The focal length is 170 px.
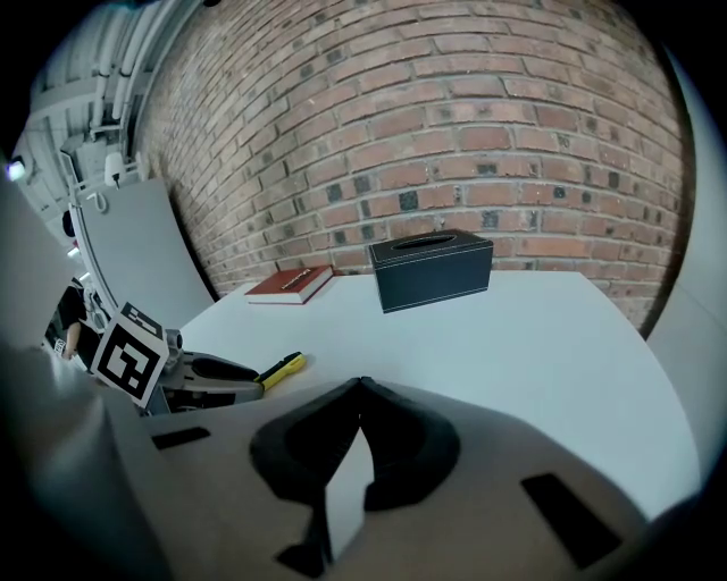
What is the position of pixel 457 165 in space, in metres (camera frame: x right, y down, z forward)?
(0.187, -0.256, 0.273)

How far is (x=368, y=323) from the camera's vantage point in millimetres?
285

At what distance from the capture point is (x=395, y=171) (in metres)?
0.322

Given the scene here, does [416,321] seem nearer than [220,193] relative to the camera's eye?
Yes

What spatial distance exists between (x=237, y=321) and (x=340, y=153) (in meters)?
0.503

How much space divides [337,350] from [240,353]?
0.704ft

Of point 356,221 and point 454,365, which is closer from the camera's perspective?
point 454,365

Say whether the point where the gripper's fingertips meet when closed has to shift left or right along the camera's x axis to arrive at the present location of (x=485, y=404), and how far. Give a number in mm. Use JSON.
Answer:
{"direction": "right", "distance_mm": 127}

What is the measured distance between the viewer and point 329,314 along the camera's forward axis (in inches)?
13.29

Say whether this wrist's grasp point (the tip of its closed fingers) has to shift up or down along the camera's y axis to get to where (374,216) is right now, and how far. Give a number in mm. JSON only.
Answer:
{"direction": "up", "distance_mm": 236}

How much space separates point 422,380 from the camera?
0.176 meters

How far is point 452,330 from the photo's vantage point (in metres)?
0.226

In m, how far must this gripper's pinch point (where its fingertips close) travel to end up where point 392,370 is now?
0.110

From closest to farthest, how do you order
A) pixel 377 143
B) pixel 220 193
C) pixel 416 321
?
pixel 416 321, pixel 377 143, pixel 220 193

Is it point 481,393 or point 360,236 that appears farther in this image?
point 360,236

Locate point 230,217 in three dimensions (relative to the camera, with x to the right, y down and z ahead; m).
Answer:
(-0.530, -0.297, 0.547)

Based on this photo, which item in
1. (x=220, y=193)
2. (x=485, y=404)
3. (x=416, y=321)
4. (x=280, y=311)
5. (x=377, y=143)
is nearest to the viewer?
(x=485, y=404)

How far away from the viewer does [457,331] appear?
0.221 m

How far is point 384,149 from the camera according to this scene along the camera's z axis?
302 millimetres

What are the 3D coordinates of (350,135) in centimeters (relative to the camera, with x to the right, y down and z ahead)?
(-3.0, -35.0, 30.3)

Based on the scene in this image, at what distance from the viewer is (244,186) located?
1.489ft

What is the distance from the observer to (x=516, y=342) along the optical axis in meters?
0.174

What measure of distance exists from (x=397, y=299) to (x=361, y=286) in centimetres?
14.6

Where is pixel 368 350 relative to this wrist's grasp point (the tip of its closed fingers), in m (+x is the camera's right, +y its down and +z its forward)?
(0.014, 0.029, 0.130)

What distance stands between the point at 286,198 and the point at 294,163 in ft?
0.326

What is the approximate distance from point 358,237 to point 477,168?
315 mm

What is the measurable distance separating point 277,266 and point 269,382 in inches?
19.14
